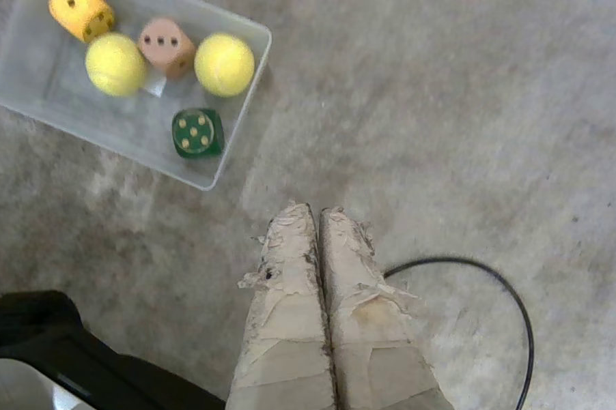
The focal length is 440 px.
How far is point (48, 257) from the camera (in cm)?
57.2
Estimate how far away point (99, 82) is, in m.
0.486
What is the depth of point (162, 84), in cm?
52.7
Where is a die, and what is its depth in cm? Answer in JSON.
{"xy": [168, 48], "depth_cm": 47.3}
